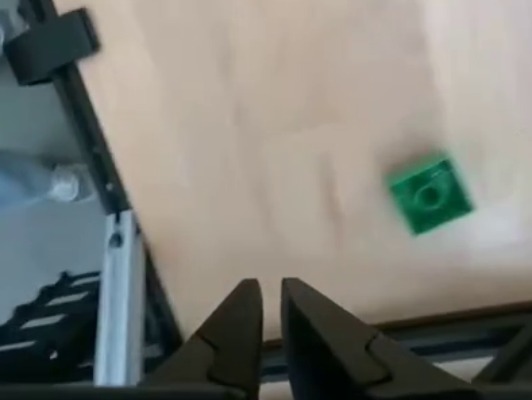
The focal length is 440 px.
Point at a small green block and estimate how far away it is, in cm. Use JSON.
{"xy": [430, 195], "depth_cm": 21.5}
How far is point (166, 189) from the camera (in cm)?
26.2
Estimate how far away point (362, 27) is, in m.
0.21
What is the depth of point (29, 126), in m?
0.83
